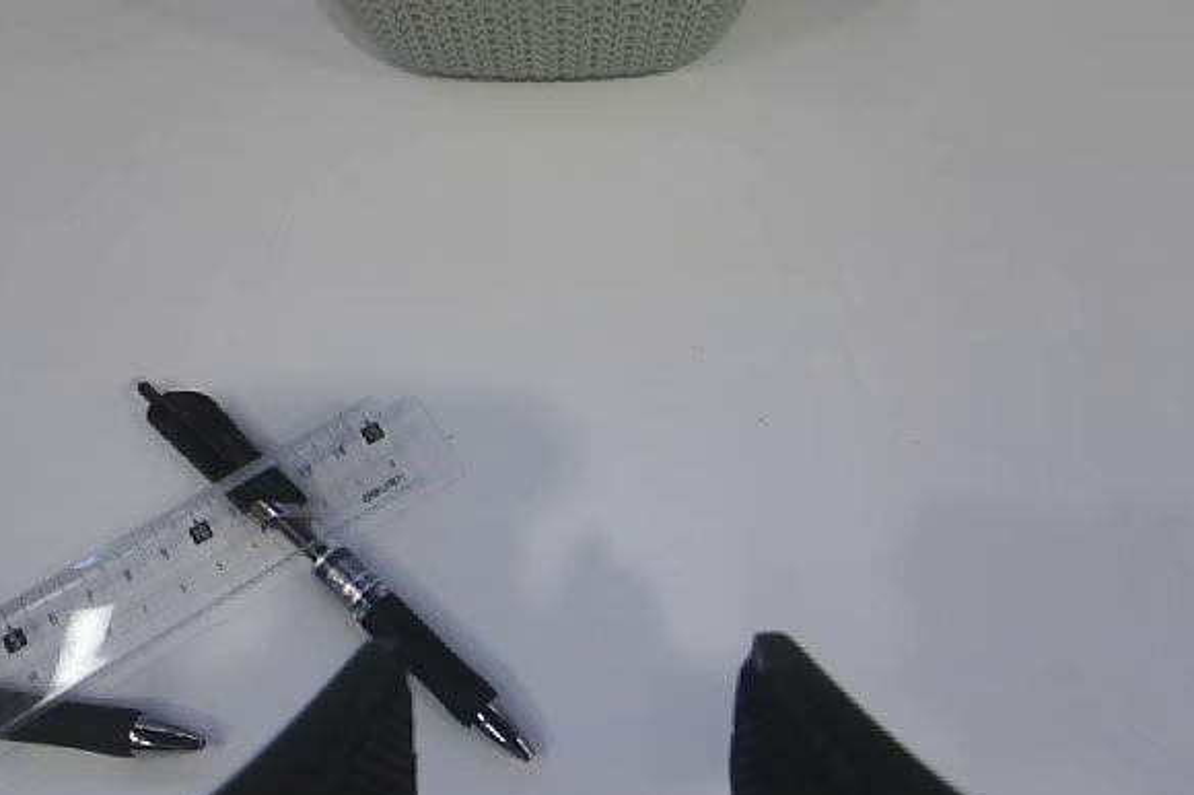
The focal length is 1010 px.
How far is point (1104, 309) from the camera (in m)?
0.29
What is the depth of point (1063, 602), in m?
0.26
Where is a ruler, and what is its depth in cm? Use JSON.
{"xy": [143, 588], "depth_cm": 25.4}
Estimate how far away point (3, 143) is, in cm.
31.7
